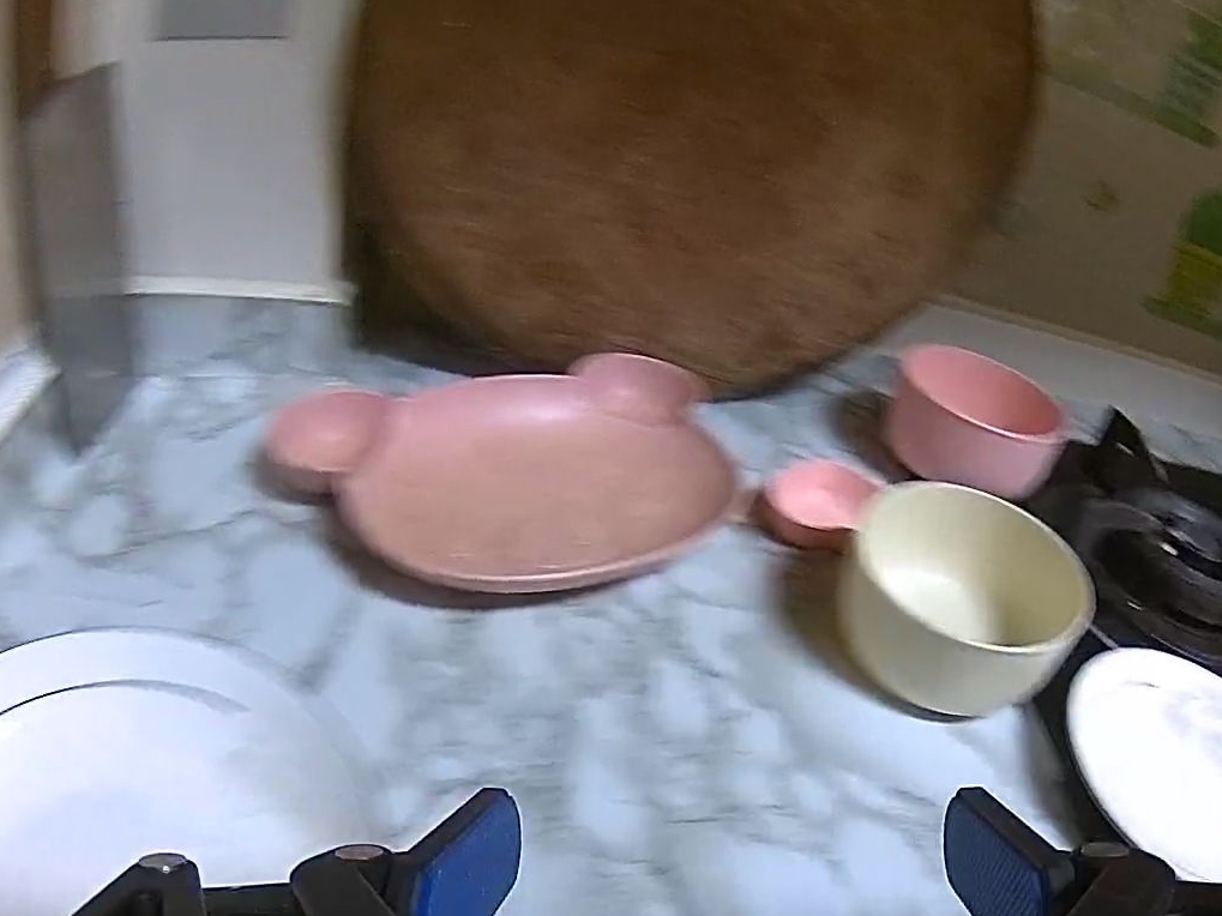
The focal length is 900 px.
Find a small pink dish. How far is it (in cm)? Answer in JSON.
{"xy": [953, 431], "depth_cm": 49.6}
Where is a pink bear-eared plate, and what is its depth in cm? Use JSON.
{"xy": [573, 480], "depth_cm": 45.6}
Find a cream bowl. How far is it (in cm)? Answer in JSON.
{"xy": [959, 598], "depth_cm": 45.4}
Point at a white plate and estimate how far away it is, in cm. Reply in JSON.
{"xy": [67, 755], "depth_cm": 24.5}
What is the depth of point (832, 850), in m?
0.33
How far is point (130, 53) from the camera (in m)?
0.33
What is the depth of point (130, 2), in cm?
31.1
